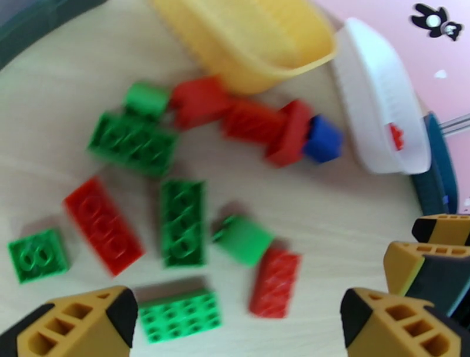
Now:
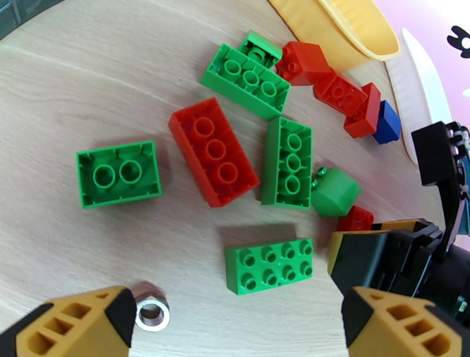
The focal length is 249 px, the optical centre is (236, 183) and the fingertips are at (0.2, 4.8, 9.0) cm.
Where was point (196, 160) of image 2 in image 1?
[88, 239]
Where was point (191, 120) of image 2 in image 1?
[78, 203]
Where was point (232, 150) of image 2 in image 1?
[119, 222]
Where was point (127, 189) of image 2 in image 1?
[44, 267]
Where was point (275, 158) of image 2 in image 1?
[164, 222]
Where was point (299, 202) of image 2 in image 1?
[197, 261]
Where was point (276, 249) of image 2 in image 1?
[176, 307]
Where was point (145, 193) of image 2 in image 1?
[56, 269]
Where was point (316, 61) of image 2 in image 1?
[210, 100]
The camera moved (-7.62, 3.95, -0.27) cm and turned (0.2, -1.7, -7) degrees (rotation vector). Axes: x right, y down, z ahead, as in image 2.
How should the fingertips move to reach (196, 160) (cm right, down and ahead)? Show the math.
Same point in image 1: (88, 239)
Lens distortion: too large to triangulate
Depth by eye: about 14.2 cm
Right of the camera = (x - centre x) * depth / focal length = (196 - 236) * 14.2 / 249 = -2.3 cm
Down from the camera = (y - centre y) * depth / focal length = (160 - 183) * 14.2 / 249 = -1.3 cm
Offset = (right, down, depth) - fingertips = (-2.3, -1.3, 14.2) - (0.2, 4.8, 9.0) = (-2.5, -6.1, 5.2) cm
Between the fingers? no
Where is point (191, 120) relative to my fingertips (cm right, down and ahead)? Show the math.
Same point in image 1: (78, 203)
Lens distortion: too large to triangulate
Depth by eye: about 15.2 cm
Right of the camera: about -2.9 cm
Down from the camera: about -4.0 cm
Offset = (right, down, depth) - fingertips = (-2.9, -4.0, 15.2) - (0.2, 4.8, 9.0) = (-3.1, -8.8, 6.2) cm
Between the fingers? no
